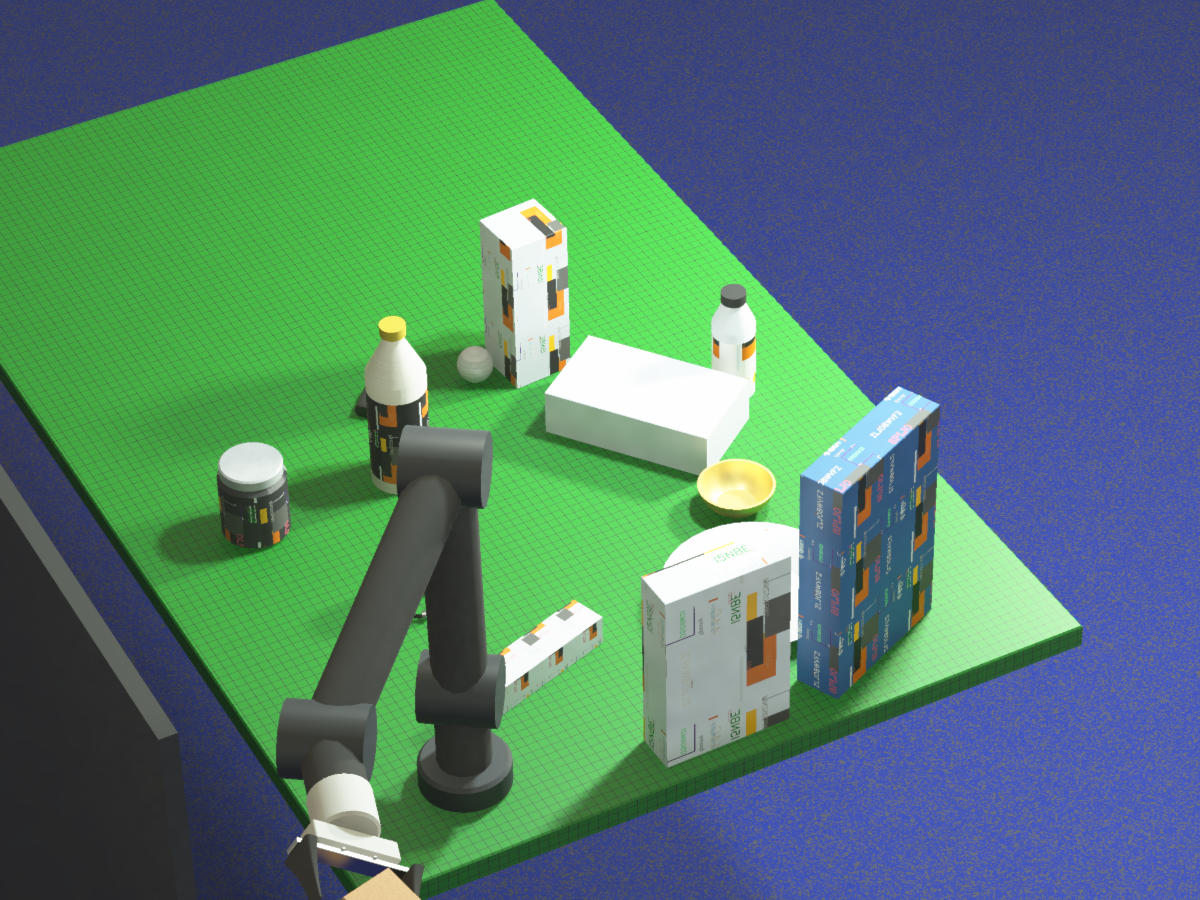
farther item, the spot at (912, 720) vs the spot at (723, 488) - The spot at (912, 720).
lens-to-box near (647, 405) distance - 15.5 feet.
viewer distance to the ball near (475, 364) - 15.8 feet.
the spot at (821, 646) distance from lens - 14.4 feet.
